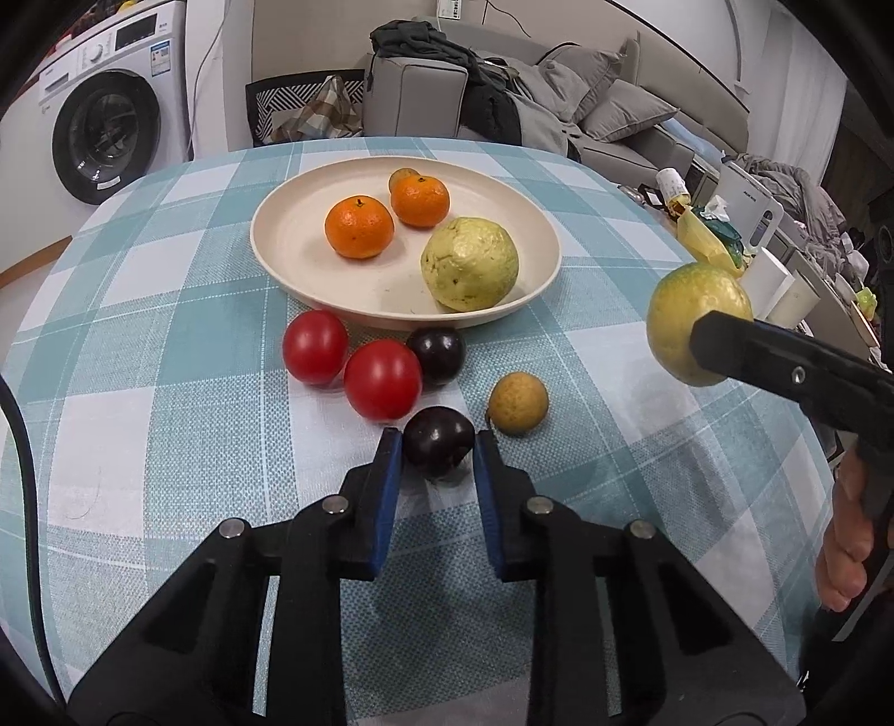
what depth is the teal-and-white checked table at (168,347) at 14.2cm
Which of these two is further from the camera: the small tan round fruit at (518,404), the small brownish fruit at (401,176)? the small brownish fruit
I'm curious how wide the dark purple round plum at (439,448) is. 2.4cm
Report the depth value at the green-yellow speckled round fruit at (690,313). 9.5cm
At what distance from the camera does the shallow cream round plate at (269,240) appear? 18.2cm
